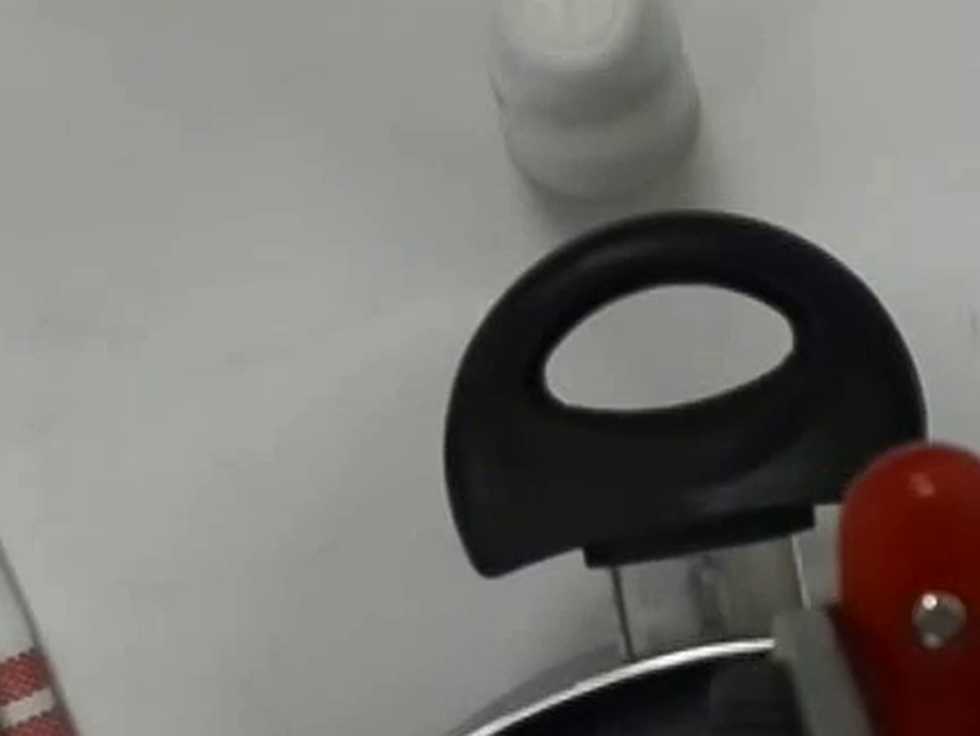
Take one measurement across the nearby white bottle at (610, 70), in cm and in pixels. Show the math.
Physical span: about 4.0 cm
Endpoints: (496, 107), (681, 48)
Span in pixels = sqrt((681 - 496)^2 + (107 - 48)^2) = 194 px
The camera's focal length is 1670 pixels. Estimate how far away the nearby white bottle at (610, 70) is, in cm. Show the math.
Distance from the camera = focal length * physical span / span in pixels = 1670 * 4.0 / 194 = 34.4 cm
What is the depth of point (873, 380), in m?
0.288
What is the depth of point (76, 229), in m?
0.396
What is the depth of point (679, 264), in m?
0.280
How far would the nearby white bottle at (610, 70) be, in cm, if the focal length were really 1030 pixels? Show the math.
Distance from the camera = focal length * physical span / span in pixels = 1030 * 4.0 / 194 = 21.2 cm
